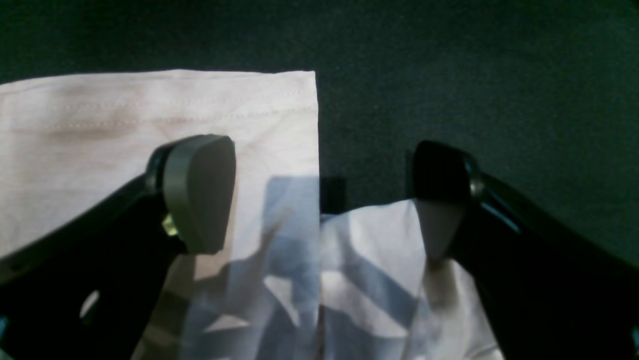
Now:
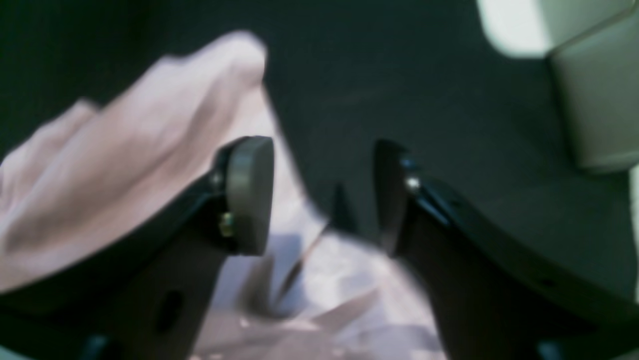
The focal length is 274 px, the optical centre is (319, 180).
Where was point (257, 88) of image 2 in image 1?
out of view
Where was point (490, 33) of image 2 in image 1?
out of view
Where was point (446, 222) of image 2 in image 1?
on the gripper
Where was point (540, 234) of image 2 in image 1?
[636, 83]
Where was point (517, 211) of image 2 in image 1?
[604, 47]
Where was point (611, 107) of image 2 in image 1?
out of view
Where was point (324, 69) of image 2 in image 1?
out of view
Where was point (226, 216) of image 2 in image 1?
on the gripper
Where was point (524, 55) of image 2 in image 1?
out of view
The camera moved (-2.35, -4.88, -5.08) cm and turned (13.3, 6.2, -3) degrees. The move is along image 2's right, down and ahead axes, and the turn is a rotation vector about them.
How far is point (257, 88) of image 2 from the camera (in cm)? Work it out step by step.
Match in image 1: out of view, so can't triangulate
Estimated depth ≈ 17.5 cm
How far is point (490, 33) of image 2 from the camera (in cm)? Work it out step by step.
Match in image 1: out of view, so can't triangulate
Estimated depth ≈ 22.8 cm
